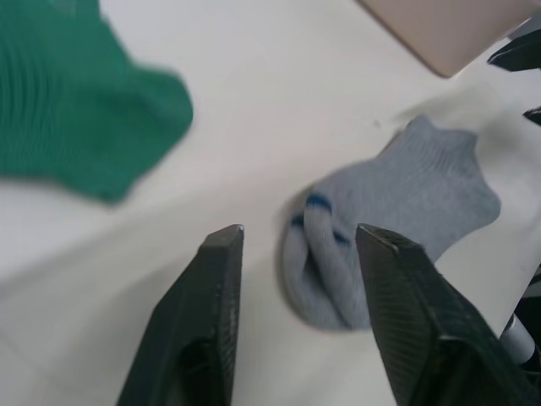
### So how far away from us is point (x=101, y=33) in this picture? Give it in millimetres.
approx. 167mm

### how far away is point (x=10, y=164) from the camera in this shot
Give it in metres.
approx. 0.118m

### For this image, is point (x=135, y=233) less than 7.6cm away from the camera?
no

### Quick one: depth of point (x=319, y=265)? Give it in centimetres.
approx. 16.2cm

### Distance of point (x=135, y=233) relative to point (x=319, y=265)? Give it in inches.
approx. 3.4in

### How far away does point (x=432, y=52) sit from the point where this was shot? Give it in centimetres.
approx. 38.3cm

